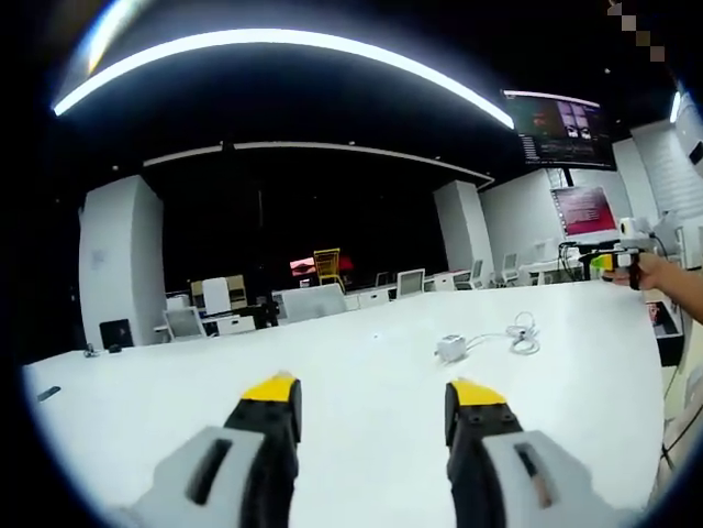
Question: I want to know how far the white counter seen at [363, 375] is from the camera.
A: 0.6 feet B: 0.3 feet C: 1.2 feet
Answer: C

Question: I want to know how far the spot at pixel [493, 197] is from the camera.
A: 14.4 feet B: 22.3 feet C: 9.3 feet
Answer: A

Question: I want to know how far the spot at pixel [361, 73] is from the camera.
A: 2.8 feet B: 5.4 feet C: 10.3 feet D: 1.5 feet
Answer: B

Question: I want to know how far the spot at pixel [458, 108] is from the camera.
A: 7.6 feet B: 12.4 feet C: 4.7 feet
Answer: A

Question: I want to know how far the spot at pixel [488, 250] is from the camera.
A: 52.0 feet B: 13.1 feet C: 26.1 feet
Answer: B

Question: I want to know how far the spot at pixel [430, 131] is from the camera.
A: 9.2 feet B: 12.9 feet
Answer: A

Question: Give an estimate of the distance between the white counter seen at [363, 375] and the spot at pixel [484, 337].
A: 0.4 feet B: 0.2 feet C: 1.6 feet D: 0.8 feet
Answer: D

